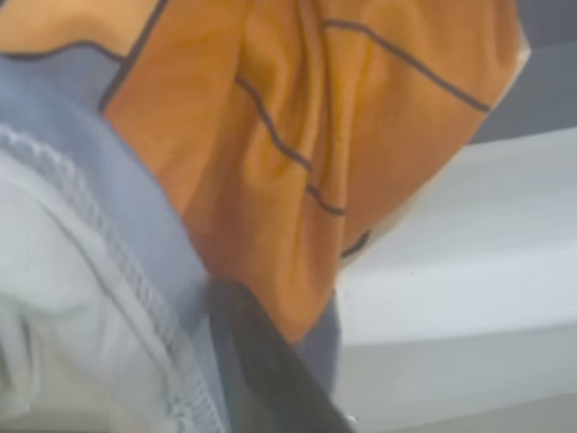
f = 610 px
Of point (565, 273) and point (372, 161), nearest the camera position is point (372, 161).
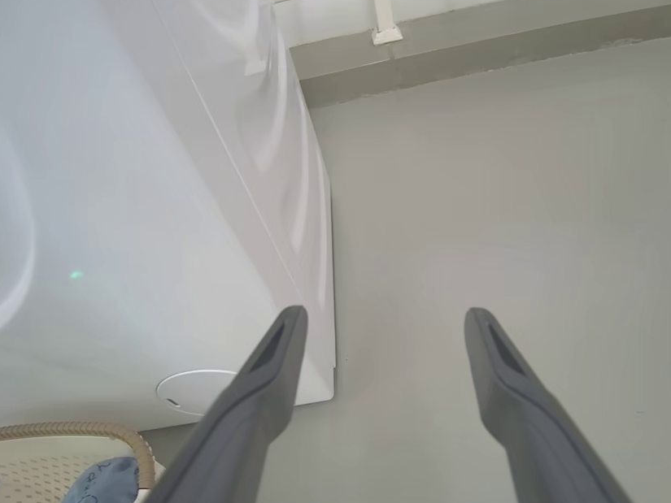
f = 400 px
Of the white washing machine at (98, 205) and the wall ledge at (586, 26), nearest the camera position is the white washing machine.
